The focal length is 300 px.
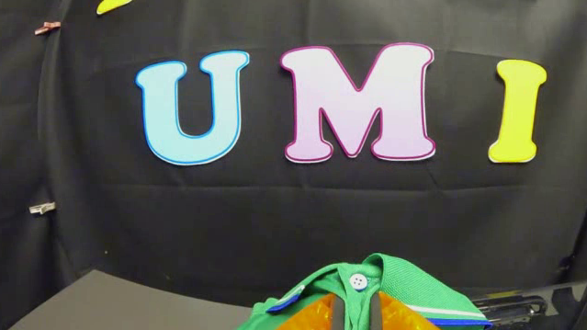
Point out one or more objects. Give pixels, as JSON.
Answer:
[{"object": "green shirt", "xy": [364, 291]}]

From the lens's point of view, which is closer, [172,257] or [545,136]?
[545,136]

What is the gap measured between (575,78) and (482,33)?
1.064 ft

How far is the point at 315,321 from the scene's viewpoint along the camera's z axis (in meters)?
0.109

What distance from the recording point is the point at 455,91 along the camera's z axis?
61.6 cm

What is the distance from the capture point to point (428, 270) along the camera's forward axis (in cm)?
71.1

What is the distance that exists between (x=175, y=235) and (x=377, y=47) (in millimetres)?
790

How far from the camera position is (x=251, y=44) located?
0.686 m

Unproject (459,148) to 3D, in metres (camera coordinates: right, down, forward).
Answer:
(0.393, -0.049, 0.640)

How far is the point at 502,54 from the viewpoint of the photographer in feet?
1.862

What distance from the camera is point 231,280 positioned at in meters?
0.822

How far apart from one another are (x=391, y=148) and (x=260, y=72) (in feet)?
1.242

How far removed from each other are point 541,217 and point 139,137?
3.833 ft

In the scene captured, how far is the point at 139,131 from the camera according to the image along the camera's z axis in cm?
77.6

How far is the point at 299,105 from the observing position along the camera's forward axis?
27.44 inches

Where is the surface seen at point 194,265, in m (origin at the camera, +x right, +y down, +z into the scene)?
(-0.314, 0.336, 0.834)

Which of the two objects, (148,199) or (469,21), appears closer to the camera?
(469,21)

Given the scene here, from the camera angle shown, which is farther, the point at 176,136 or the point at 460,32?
the point at 176,136
